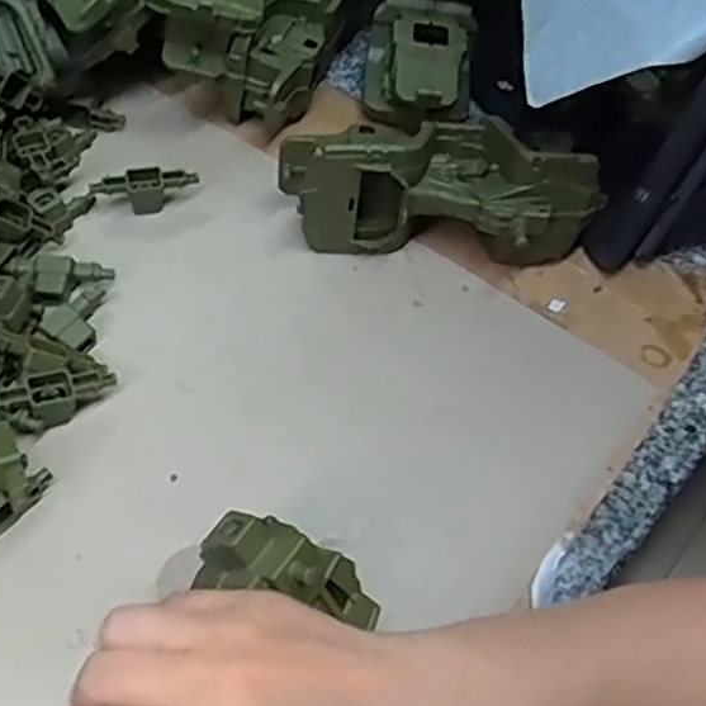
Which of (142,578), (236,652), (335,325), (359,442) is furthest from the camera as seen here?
(335,325)

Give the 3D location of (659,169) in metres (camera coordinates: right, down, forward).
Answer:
(0.179, -0.109, 0.508)

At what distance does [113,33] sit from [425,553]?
0.374 metres

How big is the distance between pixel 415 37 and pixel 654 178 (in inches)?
7.37

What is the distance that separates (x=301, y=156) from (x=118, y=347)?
161mm

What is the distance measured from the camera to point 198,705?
24.7 cm

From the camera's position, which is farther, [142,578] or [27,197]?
[27,197]

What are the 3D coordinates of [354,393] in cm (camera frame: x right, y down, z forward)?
(0.0, 2.2, 46.3)

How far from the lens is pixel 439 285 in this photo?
51.5 cm

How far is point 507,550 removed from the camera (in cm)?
42.3

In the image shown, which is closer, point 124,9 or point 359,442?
point 359,442

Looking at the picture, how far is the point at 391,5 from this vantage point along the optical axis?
593mm

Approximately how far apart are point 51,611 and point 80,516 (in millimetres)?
49

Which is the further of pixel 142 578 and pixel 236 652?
pixel 142 578

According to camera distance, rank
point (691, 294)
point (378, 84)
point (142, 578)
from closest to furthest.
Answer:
point (142, 578) → point (691, 294) → point (378, 84)

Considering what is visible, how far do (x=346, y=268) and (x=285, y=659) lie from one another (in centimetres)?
29.5

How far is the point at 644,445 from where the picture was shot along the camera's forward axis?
0.478m

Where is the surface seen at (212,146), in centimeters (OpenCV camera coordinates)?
(-10.2, -15.0, 58.9)

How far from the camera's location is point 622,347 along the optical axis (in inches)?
20.27

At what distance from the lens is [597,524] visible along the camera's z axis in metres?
0.447

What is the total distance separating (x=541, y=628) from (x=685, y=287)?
302mm

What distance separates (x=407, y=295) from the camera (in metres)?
0.509

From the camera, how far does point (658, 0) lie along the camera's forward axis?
0.437 m
